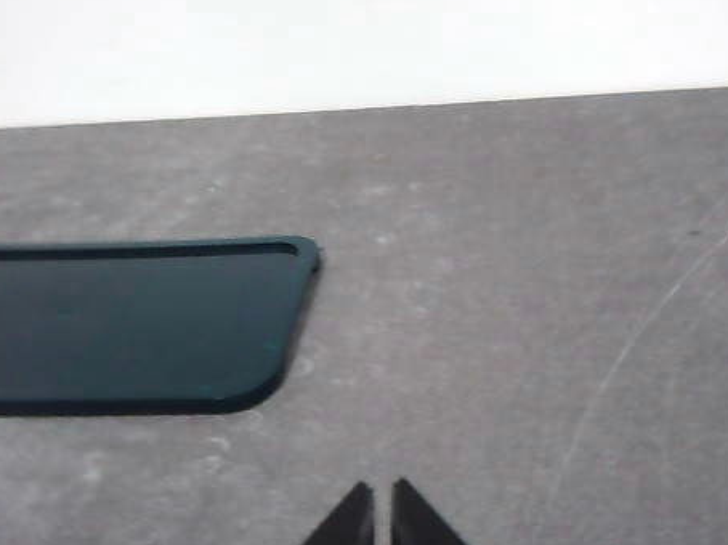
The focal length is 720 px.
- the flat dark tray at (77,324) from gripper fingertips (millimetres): 325
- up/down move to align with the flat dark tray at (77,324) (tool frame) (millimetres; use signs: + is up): -69
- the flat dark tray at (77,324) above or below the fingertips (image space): above
